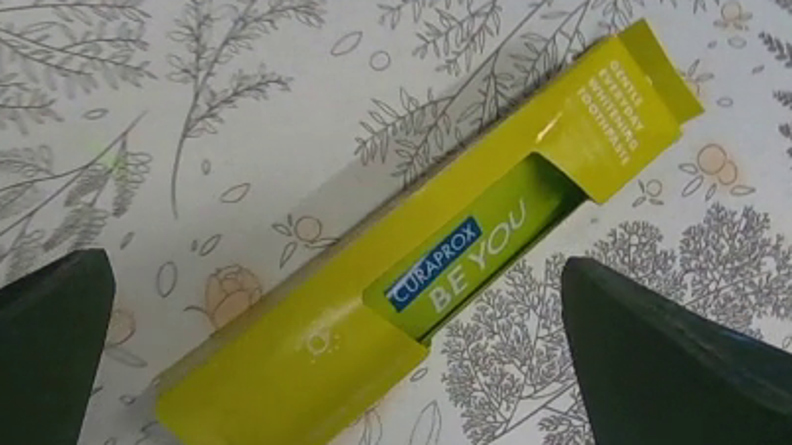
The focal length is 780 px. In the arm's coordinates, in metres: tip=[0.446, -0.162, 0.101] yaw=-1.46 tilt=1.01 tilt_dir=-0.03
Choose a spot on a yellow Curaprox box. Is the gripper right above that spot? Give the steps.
Yellow Curaprox box: at (266, 392)
Where the gripper would land: (287, 271)
Gap right in the image ≈ -0.007 m
Gap up in the image ≈ -0.028 m
Image right, in the arm's axes = (cos(yaw), sin(yaw)) = (cos(-1.46), sin(-1.46)) = (0.111, -0.994)
Image up, in the arm's axes = (-sin(yaw), cos(yaw)) = (0.994, 0.111)
Move = gap right · image right + gap up · image up = -0.007 · (0.111, -0.994) + (-0.028) · (0.994, 0.111) = (-0.029, 0.004) m
Target = tip + move = (0.446, -0.162) + (-0.029, 0.004) = (0.417, -0.158) m
Distance to move = √((-0.029)² + 0.004²) = 0.029 m
Lined up (within 0.02 m)? 0.029 ≥ 0.02, so no
